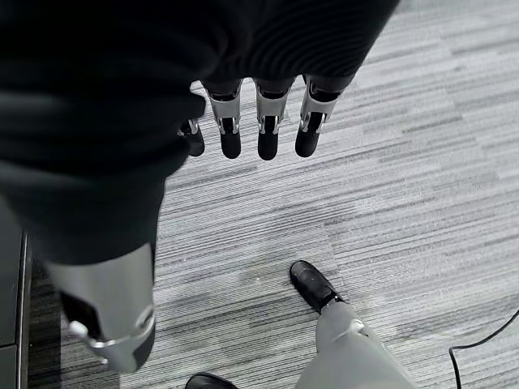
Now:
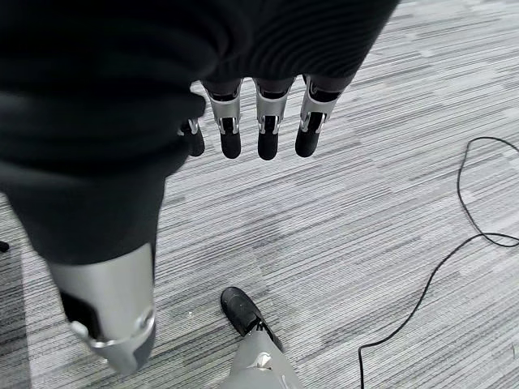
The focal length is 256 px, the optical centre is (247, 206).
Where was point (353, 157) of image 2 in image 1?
[453, 135]
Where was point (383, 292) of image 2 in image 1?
[476, 290]
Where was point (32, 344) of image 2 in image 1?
hidden
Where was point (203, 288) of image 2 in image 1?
[272, 257]
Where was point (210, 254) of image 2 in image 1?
[279, 226]
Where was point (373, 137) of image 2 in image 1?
[479, 113]
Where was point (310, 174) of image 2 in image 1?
[397, 151]
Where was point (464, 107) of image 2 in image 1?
out of view
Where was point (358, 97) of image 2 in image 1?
[462, 66]
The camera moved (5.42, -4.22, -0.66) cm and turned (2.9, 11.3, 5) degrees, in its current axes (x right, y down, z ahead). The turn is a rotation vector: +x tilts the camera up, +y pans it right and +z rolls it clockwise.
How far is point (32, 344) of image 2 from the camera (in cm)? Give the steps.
Same point in image 1: hidden, so can't triangulate
Depth ≈ 56.6 cm
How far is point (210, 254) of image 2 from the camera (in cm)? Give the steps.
Same point in image 1: (279, 226)
Lens distortion: small
Without the rotation = (279, 226) rotated by (-2.9, -11.3, -5) degrees = (231, 238)
Parallax in x = 231 - 210 = 21 px
Pixels from centre = 231 - 247 = -16 px
Depth = (focal length · move right - pixels from centre · move ahead) / parallax = (256 · 5.42 - (-16) · (-0.66)) / 21 = (1387.52 - 10.56) / 21 = 1376.96 / 21 = 65.6 cm
